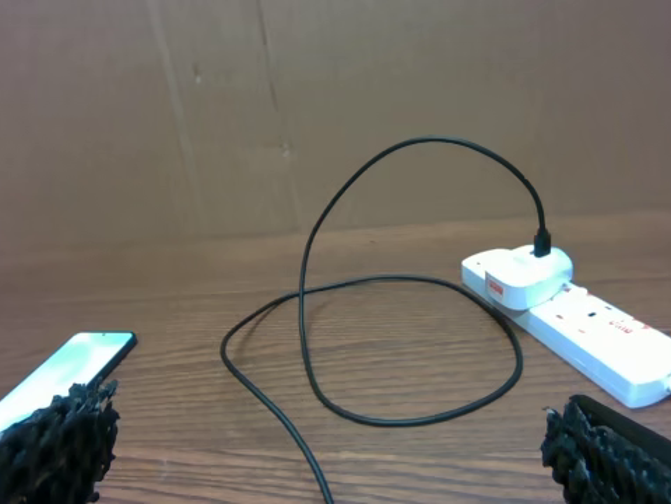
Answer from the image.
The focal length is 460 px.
Q: my fingertips and the phone: how far apart? Give it in cm. Roughly is fine.
A: The phone is 42 cm away.
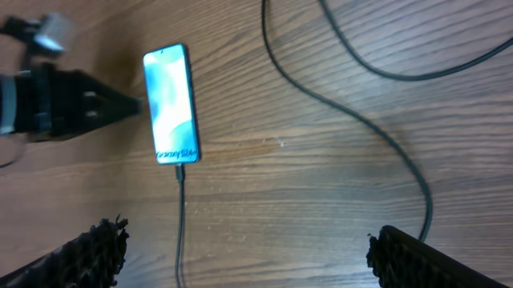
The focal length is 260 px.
Q: my fingertips and the phone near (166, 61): how far apart? Give it in cm. Roughly is fine.
A: The phone is 31 cm away.
